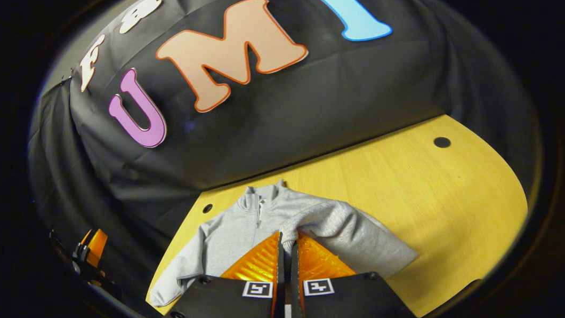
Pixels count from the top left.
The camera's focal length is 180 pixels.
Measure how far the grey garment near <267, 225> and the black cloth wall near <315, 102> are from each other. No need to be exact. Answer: 0.39 m.
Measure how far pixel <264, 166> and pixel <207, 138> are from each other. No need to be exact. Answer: 0.23 m.
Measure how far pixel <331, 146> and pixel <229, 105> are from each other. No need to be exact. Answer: 0.35 m.
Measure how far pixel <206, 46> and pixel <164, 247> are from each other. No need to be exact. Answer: 1.15 m.
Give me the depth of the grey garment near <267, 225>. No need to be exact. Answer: 0.38 m.
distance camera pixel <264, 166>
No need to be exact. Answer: 0.60 m.
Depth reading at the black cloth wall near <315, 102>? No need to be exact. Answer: 0.45 m.
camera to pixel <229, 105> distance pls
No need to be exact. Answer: 0.46 m.
